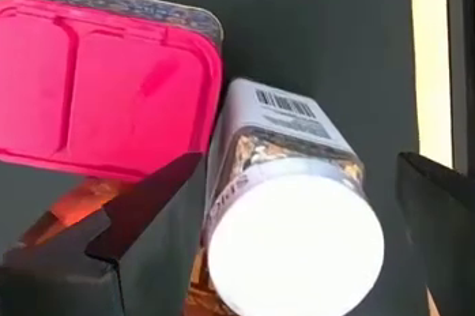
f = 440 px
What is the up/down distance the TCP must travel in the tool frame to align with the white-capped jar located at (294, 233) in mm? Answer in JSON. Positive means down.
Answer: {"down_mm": 4}
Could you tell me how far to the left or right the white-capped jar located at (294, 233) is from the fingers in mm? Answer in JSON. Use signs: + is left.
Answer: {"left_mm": 2}
